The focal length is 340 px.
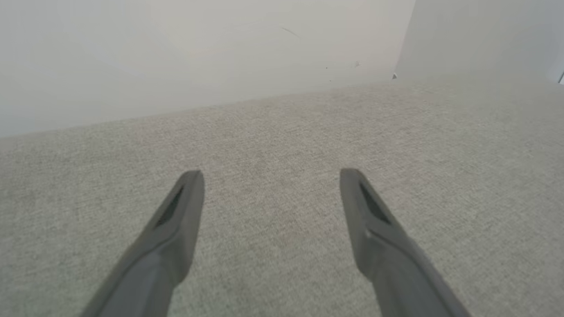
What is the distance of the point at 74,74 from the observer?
360 millimetres

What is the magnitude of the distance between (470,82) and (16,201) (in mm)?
415

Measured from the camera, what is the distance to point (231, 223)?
168 mm

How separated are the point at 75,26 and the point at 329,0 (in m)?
0.338

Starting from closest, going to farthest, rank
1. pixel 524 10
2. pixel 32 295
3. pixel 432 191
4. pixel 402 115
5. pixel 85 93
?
pixel 32 295, pixel 432 191, pixel 402 115, pixel 85 93, pixel 524 10

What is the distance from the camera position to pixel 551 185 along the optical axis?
0.726ft

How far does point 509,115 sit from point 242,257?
28.9 centimetres

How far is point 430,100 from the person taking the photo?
32.3 cm

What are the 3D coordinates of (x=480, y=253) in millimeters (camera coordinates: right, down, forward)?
(95, 45, 168)

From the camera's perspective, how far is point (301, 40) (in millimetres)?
499

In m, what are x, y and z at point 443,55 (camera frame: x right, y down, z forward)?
(0.383, -0.244, 0.792)

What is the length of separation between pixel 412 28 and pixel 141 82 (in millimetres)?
551

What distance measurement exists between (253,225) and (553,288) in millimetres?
138

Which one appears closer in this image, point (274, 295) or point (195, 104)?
point (274, 295)

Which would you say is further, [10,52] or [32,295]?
[10,52]

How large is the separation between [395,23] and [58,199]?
23.04 inches

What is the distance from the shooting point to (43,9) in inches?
12.33

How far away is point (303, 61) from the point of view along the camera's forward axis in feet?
1.714

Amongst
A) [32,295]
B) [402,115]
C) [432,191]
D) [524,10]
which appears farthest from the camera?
[524,10]

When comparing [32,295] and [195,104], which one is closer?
[32,295]

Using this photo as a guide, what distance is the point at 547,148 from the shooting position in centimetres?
26.3

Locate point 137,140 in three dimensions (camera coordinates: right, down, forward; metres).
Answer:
(-0.096, -0.012, 0.225)

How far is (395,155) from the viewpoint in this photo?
23.1 centimetres
